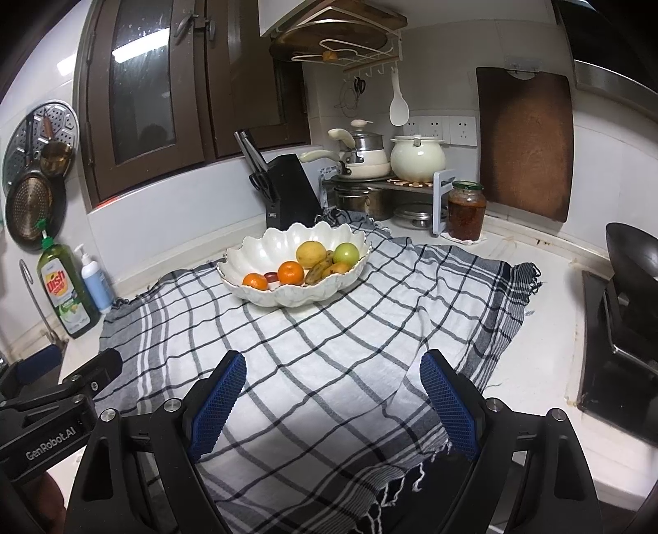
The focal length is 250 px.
Question: Say the depth of the jar at (466, 214). Measure in inches.
Answer: 21.3 inches

Question: Give me the depth of the knife block at (289, 192). Measure in inches.
Answer: 25.9 inches

Question: How far does the bowl at (267, 255) lie from the point of view of this shot? Measure in inches.
Answer: 21.6 inches

Question: How far does the camera sit from the spot at (264, 107)? Measure in inches.
Answer: 26.6 inches

Question: The spot at (189, 337) and the spot at (227, 408): which is further from the camera?
Answer: the spot at (189, 337)

Question: From the jar at (466, 214), how far is the bowl at (267, 255)? Measure in inches.
Answer: 19.0 inches

